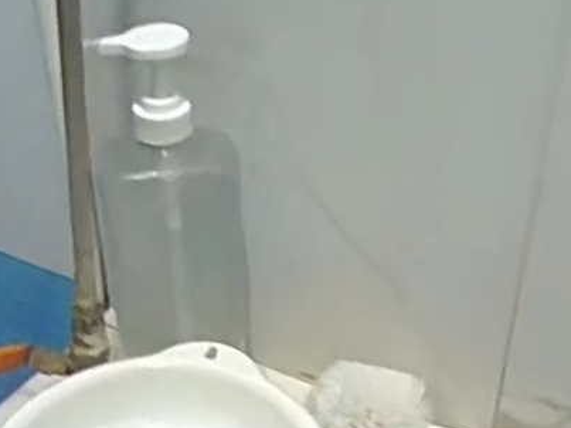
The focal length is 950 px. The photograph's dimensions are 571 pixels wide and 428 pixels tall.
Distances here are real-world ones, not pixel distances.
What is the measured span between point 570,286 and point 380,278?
12.6cm

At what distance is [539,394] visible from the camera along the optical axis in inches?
23.73

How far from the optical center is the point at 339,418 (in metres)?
0.597

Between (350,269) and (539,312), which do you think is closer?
(539,312)

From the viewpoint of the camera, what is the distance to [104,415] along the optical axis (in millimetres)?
594

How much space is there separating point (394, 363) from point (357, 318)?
4.0 centimetres

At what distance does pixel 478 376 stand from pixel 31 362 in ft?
0.970

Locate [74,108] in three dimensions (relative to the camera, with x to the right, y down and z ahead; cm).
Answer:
(-11.6, -5.8, 51.8)

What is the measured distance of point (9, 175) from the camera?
46.12 inches

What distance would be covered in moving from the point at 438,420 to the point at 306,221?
16.4 cm

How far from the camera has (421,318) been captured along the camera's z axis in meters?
0.632

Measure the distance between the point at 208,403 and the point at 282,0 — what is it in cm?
25.5

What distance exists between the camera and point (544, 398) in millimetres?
602

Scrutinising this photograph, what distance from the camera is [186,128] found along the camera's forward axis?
56.4 cm

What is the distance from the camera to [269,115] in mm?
599

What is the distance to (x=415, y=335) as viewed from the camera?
0.642m

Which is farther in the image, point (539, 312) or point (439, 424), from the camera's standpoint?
point (439, 424)

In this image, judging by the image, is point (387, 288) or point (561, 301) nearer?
point (561, 301)

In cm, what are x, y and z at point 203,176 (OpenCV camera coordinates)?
(-5.3, -2.4, 60.4)

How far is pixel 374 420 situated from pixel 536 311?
0.395 ft

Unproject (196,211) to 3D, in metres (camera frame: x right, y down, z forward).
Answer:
(-0.058, -0.001, 0.610)
